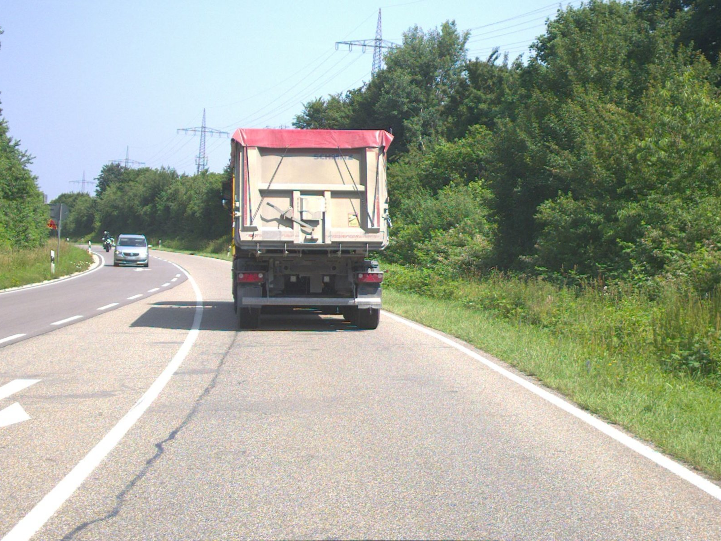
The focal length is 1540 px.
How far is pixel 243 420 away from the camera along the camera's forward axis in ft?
43.6

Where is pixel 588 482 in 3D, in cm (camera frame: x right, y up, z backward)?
(147, -136, -999)

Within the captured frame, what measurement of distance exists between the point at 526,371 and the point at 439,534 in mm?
10509

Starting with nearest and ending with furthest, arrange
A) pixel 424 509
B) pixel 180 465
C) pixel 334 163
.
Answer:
pixel 424 509 < pixel 180 465 < pixel 334 163

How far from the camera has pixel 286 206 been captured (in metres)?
24.9

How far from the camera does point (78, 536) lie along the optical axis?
7991 mm

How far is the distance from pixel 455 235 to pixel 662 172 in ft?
70.7

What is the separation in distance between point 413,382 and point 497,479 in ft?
22.9

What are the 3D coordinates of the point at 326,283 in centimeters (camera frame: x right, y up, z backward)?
(-57, -21, -2565)

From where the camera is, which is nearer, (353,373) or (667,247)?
(353,373)

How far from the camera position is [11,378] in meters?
16.6

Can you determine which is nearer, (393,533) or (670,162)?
(393,533)

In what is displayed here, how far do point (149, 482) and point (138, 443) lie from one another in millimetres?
1800

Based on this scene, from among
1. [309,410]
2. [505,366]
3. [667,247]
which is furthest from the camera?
[667,247]

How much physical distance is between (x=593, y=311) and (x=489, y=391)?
11138 mm

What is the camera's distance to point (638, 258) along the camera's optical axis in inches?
1398

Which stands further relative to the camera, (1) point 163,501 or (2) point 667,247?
(2) point 667,247

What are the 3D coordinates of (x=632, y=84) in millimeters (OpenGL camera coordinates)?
(7605, 5187, -43157)

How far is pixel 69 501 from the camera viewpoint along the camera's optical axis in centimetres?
899

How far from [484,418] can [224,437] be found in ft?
8.43

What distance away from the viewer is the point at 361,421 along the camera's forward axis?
13256mm

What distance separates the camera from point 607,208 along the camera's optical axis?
38085mm

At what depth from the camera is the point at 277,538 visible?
804 centimetres
